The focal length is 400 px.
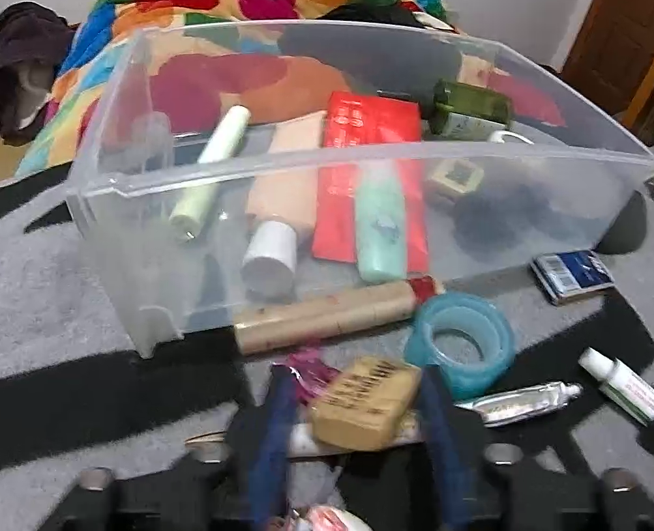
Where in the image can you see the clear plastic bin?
(358, 162)

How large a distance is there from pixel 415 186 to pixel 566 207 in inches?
3.55

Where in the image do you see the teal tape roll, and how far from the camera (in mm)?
(460, 344), 152 mm

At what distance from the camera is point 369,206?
0.401ft

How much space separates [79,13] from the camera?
3.751 ft

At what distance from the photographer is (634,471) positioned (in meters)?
0.111

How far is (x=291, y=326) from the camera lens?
138 millimetres

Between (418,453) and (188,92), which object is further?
(188,92)

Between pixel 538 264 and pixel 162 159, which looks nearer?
pixel 538 264

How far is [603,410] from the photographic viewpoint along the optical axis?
132 millimetres

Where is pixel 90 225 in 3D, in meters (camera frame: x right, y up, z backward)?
(-0.061, 0.011, -0.089)

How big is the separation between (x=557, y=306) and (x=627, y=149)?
0.337ft

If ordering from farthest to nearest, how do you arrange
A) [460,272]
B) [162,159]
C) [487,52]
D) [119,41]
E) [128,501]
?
[119,41], [487,52], [162,159], [460,272], [128,501]

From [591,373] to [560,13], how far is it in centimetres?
253.0

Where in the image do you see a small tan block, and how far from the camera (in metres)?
[365, 410], 0.104 metres

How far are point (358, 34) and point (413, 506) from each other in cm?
24.8

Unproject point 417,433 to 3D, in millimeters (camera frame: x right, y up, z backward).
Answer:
(28, -52, -115)

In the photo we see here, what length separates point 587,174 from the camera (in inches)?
5.63

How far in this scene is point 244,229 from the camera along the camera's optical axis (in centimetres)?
11.3

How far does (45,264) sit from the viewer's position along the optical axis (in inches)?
5.82
